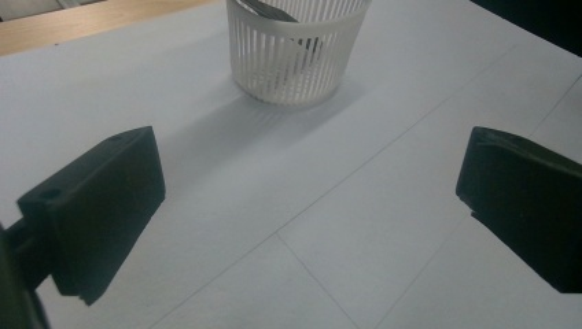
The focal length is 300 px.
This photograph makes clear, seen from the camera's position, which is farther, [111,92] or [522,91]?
[522,91]

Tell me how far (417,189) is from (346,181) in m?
0.07

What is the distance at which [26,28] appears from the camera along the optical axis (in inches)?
13.68

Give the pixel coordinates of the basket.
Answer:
(298, 58)

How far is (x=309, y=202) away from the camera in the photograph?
0.24 m

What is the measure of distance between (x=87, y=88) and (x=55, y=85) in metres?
0.03

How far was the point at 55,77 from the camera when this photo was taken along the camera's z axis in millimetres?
280

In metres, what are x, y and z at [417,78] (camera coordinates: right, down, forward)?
(0.156, -0.106, 0.365)

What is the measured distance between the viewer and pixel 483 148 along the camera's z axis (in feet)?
0.25

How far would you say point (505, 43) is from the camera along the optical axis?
45.1cm

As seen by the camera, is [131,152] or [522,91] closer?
[131,152]

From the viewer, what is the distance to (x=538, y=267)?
6.8 cm

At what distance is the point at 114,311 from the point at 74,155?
0.424 feet

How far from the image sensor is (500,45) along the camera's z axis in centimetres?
44.5

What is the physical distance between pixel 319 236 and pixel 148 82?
0.22 metres

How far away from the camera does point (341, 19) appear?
0.23m

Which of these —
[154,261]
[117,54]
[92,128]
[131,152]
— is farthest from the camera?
[117,54]

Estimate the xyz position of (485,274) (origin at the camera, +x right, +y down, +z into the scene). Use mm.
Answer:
(150, 86, 229)
